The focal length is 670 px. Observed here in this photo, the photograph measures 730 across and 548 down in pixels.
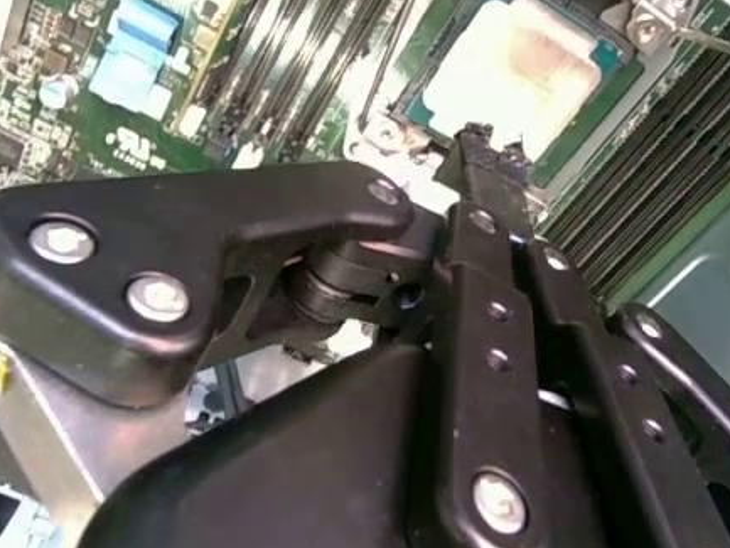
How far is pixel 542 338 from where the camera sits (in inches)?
4.21

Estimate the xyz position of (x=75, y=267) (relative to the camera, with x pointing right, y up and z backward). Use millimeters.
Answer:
(-29, 1, -70)

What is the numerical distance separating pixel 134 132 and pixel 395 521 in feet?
0.639

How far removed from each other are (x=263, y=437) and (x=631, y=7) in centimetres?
16.9

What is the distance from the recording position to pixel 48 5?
20.4cm

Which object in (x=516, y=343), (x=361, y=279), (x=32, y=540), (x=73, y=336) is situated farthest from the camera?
(x=32, y=540)

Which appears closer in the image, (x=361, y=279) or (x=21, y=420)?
(x=21, y=420)

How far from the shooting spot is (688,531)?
0.069m

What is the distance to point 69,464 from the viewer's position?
2.69 inches

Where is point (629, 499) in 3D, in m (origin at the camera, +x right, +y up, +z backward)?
(0.029, -0.025, -0.074)

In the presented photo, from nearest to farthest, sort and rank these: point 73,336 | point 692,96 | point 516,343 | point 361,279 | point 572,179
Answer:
point 73,336, point 516,343, point 361,279, point 692,96, point 572,179

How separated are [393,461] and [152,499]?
0.081 ft

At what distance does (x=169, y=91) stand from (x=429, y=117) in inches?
3.31

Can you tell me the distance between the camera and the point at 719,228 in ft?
0.722

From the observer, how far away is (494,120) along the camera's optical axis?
0.659 ft

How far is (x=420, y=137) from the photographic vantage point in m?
0.212

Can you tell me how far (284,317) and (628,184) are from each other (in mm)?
151

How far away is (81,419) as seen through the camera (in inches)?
2.78

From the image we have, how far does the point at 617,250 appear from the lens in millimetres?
231

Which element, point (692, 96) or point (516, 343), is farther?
point (692, 96)

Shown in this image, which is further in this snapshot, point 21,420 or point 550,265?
point 550,265

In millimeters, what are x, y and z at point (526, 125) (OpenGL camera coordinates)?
(50, 46, -201)
